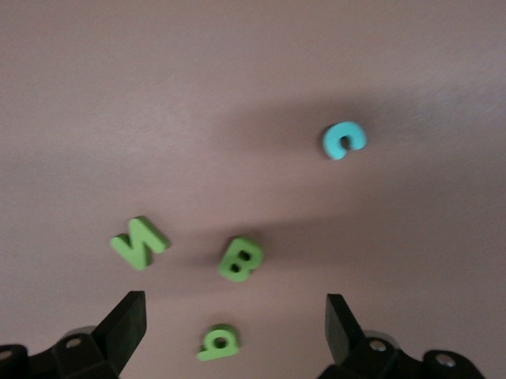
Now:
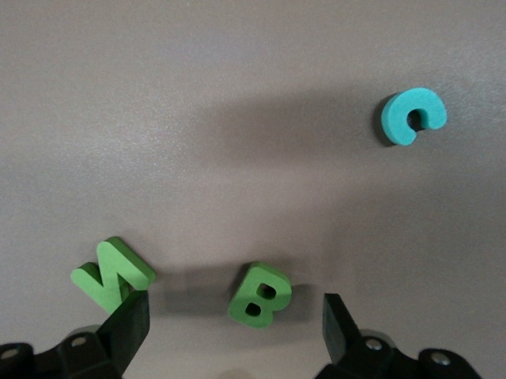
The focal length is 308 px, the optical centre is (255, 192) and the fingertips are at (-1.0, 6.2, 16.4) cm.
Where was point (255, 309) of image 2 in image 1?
[237, 268]
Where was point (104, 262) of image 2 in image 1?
[134, 233]
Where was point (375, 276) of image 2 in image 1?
[319, 247]
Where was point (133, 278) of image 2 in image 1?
[154, 244]
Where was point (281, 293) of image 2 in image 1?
[255, 257]
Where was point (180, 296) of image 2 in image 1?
[186, 258]
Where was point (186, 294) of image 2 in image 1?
[190, 257]
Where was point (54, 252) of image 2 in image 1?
[96, 226]
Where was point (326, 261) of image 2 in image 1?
[286, 236]
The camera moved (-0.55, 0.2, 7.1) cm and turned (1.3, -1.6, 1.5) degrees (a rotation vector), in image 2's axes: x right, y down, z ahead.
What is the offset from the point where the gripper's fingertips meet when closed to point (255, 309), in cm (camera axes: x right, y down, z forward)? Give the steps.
In image 1: (237, 268)
Lens distortion: small
Without the rotation = (237, 268) rotated by (-1.3, 1.6, -1.5) degrees = (248, 276)
Parallax in y = 276 - 309 = -33 px
Pixels from centre = 276 - 192 = 84 px
Depth = (focal length × move down - pixels from centre × move ahead) / parallax = (308 × 0.2 - 84 × 7.1) / (-33) = (61.6 - 596.4) / (-33) = -534.8 / (-33) = 16.2 cm
Right of the camera = (x - centre x) × depth / focal length = (255 - 255) × 16.2 / 308 = 0.0 cm
Down from the camera = (y - centre y) × depth / focal length = (309 - 192) × 16.2 / 308 = 6.2 cm
From the fingertips = (right, down, depth) - fingertips = (0.0, 6.2, 16.2) - (-1.0, 6.2, 16.4) = (1.0, 0.0, -0.2) cm
Between the fingers? yes
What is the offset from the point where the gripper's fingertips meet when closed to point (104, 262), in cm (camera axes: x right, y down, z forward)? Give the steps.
In image 1: (134, 233)
Lens distortion: small
Without the rotation = (134, 233) rotated by (-1.3, 1.6, -1.5) degrees = (145, 243)
Parallax in x = 145 - 104 = 41 px
Pixels from centre = 145 - 255 = -110 px
Depth = (focal length × move right - pixels from centre × move ahead) / parallax = (308 × (-0.55) - (-110) × 7.1) / 41 = (-169.4 - (-781)) / 41 = 611.6 / 41 = 14.9 cm
Right of the camera = (x - centre x) × depth / focal length = (104 - 255) × 14.9 / 308 = -7.3 cm
Down from the camera = (y - centre y) × depth / focal length = (262 - 192) × 14.9 / 308 = 3.4 cm
From the fingertips = (right, down, depth) - fingertips = (-7.3, 3.4, 14.9) - (-1.0, 6.2, 16.4) = (-6.3, -2.8, -1.5) cm
Between the fingers? no
